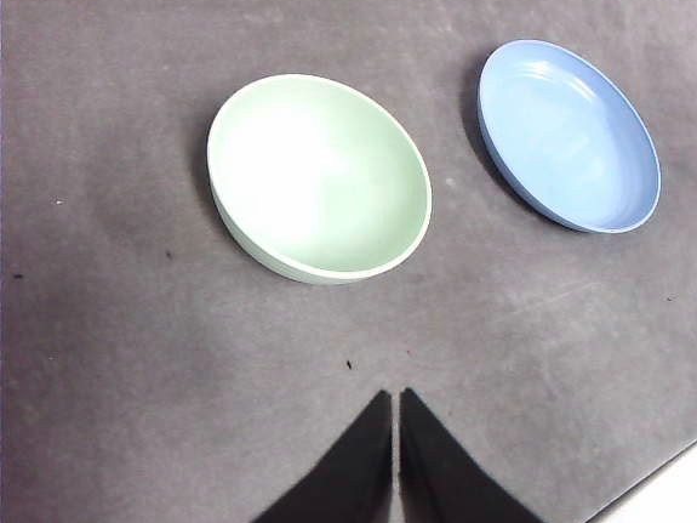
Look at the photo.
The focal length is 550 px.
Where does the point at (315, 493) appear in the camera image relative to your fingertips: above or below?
below
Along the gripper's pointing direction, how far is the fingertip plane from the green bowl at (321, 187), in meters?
0.267 m
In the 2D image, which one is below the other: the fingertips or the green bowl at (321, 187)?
the fingertips
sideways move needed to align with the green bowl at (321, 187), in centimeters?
5.2 cm left
